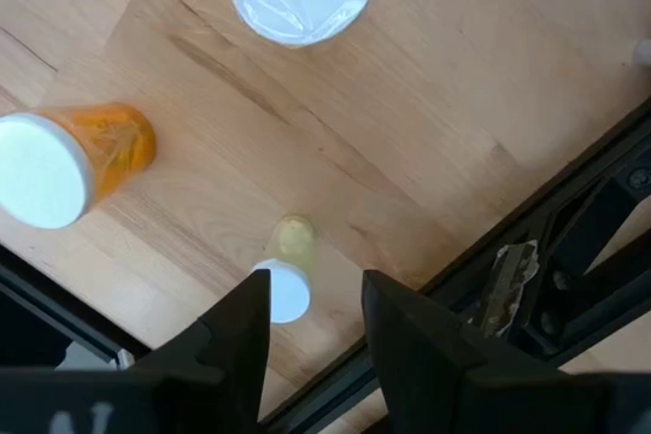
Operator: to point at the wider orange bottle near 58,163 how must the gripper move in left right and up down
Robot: 0.092 m to the left, then 0.025 m up
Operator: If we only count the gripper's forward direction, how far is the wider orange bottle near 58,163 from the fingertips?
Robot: about 0.041 m
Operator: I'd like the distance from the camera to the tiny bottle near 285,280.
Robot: about 0.151 m
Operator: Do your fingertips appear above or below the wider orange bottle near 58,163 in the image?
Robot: below
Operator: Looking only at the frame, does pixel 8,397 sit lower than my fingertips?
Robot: yes
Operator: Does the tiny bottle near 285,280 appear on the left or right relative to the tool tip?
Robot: left
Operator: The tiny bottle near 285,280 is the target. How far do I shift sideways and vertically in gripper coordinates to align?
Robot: 0.010 m to the left, then 0.020 m down
